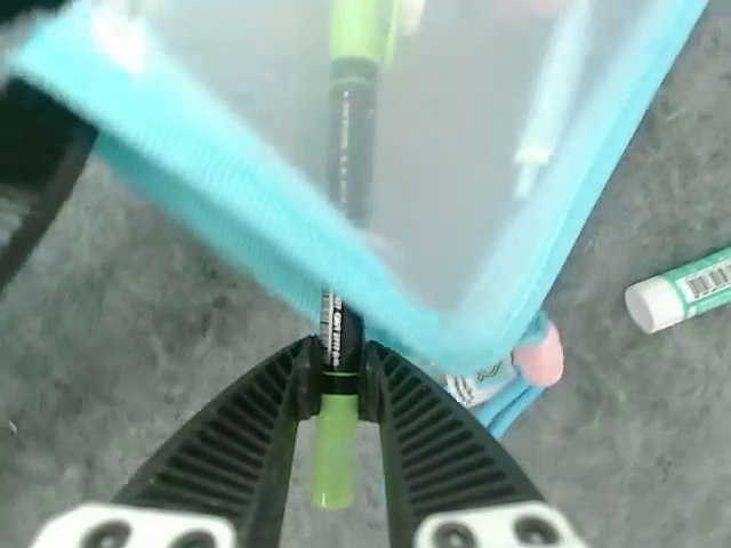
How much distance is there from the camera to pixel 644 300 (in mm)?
204

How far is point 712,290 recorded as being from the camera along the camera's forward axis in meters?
0.199

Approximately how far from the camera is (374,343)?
0.131 metres

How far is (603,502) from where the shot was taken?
23.4 cm

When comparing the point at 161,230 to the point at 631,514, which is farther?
the point at 631,514

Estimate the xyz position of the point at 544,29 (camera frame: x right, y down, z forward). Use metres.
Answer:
(0.062, -0.091, 0.191)

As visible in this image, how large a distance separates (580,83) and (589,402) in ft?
0.431

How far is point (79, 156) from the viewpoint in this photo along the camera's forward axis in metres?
0.119

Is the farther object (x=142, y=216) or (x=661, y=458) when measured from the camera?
(x=661, y=458)

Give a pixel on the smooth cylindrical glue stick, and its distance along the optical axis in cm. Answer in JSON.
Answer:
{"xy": [679, 291], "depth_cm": 20.0}

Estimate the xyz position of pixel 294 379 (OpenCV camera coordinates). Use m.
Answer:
(-0.018, 0.023, 0.114)

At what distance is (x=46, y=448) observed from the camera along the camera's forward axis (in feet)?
0.704

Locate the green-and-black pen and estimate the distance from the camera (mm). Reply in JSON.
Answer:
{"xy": [332, 458], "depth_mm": 129}

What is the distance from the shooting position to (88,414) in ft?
0.699

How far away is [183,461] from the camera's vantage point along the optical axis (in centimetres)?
8.7

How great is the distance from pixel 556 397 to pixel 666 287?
0.208 feet

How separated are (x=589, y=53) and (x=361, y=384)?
0.152m

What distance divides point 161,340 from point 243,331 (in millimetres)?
33
